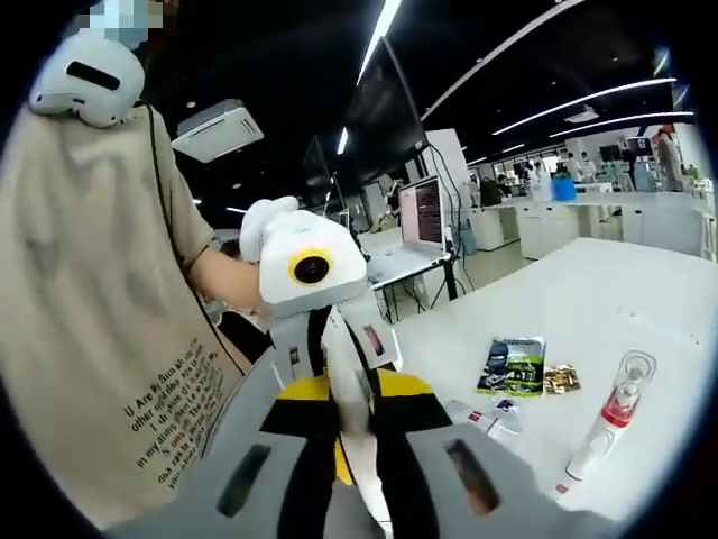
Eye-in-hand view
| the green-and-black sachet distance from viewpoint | 32 cm. |
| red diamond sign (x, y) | Not in frame. |
